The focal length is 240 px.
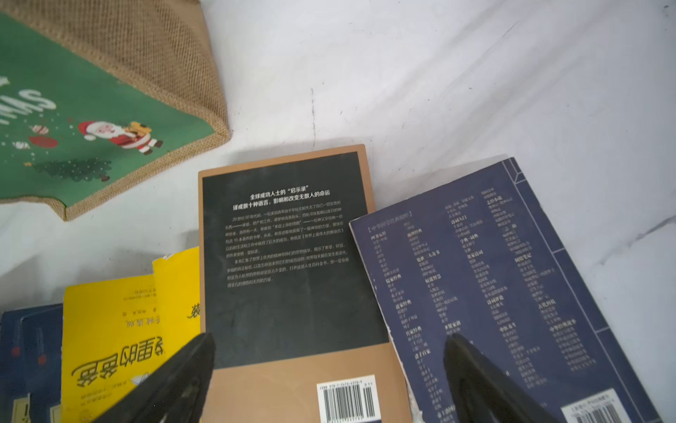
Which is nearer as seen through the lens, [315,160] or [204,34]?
[315,160]

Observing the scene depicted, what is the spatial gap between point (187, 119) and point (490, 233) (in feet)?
0.893

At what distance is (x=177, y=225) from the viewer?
0.254 meters

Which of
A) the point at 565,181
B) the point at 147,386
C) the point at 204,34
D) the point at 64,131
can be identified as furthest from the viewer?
the point at 204,34

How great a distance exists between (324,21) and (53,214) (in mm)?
406

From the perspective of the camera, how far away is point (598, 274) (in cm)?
16.1

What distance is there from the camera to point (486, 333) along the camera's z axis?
160 millimetres

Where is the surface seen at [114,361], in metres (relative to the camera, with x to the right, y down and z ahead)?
(-0.185, 0.122, 0.204)

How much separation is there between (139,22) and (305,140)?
0.144 m

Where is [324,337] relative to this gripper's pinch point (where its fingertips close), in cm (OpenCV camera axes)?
(-0.3, 3.5, 7.7)

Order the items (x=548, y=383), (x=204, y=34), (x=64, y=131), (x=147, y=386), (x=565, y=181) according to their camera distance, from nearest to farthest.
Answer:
(x=147, y=386), (x=548, y=383), (x=565, y=181), (x=64, y=131), (x=204, y=34)

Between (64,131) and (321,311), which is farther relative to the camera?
(64,131)

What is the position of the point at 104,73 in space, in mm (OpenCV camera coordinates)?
(-150, -86, 157)

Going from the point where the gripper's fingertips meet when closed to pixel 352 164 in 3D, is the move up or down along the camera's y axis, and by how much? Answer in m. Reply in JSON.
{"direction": "up", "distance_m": 0.087}

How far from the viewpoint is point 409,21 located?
21.9 cm

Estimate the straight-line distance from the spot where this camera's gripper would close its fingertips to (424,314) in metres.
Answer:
0.101

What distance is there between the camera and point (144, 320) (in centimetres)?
21.3

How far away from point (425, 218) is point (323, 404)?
14.4 cm

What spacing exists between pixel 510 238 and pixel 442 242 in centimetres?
4.4

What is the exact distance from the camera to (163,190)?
0.265 meters

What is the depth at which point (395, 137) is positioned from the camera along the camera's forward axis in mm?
208

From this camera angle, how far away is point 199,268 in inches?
7.37

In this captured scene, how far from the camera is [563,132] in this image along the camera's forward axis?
0.579 feet

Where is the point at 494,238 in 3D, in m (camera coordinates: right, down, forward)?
(0.117, 0.017, 0.166)

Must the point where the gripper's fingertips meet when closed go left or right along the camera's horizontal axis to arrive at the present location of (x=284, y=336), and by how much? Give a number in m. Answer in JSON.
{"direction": "left", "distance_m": 0.033}

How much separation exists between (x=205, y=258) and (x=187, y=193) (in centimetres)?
10.3
